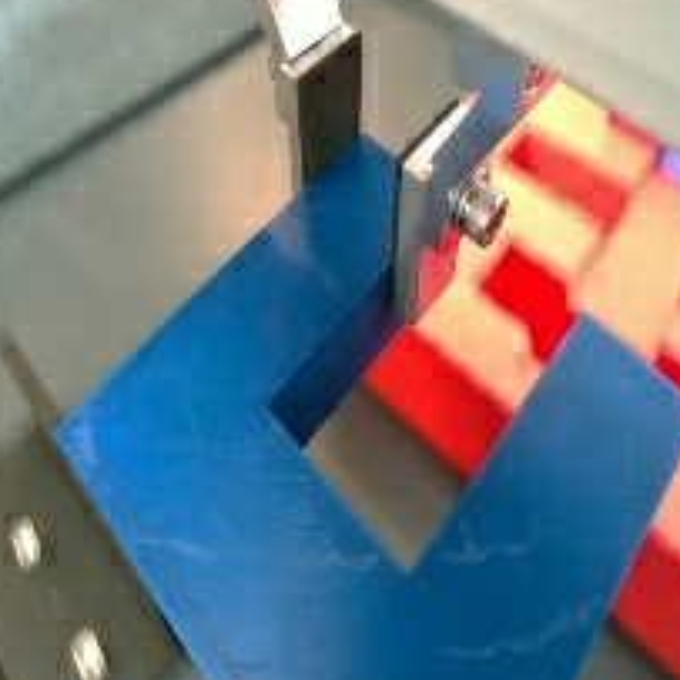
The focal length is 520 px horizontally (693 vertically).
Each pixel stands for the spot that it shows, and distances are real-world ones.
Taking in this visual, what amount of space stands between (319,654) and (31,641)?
0.163 m

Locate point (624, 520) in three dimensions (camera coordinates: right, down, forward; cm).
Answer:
(5.9, 2.8, 10.7)

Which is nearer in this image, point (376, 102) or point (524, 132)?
point (524, 132)

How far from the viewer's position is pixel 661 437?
115 millimetres

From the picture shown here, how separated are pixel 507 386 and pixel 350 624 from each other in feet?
0.408

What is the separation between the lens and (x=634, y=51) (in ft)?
0.207

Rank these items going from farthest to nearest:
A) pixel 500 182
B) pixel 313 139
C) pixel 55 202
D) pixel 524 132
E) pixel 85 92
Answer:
pixel 85 92, pixel 55 202, pixel 524 132, pixel 500 182, pixel 313 139

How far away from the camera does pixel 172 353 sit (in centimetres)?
12.5

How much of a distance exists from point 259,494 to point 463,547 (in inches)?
1.69

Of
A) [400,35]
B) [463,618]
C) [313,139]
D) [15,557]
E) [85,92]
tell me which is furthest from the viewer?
[400,35]

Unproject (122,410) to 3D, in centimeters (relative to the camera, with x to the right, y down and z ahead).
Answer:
(-5.0, 1.2, 11.9)

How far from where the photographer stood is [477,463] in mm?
230

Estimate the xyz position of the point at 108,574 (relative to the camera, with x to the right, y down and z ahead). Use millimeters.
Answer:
(-96, 73, 215)

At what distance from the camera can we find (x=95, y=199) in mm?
341

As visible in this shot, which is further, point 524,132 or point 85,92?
point 85,92

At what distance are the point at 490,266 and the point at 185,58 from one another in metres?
0.286

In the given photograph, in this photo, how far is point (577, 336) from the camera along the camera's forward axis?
126 mm

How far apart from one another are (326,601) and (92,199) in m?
0.307

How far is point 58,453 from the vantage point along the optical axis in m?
0.242

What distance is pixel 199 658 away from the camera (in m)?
0.096

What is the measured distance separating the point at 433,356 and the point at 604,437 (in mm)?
105

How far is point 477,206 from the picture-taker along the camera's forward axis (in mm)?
118

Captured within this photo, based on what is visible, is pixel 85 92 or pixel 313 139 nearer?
pixel 313 139
